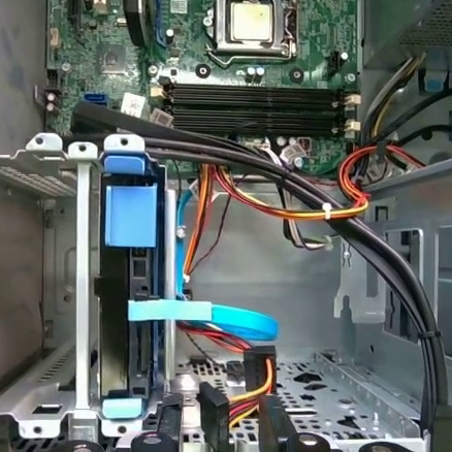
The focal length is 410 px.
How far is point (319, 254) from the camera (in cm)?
34.3
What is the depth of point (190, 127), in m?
0.312
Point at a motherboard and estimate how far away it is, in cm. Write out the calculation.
Position in the image: (247, 69)
Edges: (47, 87), (357, 87)
Span in the image = 357 − 47 = 310 px
Actual span ≈ 24.2 cm
Distance from the camera = focal length × actual span / span in the image = 410 × 24.2 / 310 = 32.0 cm
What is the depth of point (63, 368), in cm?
24.2
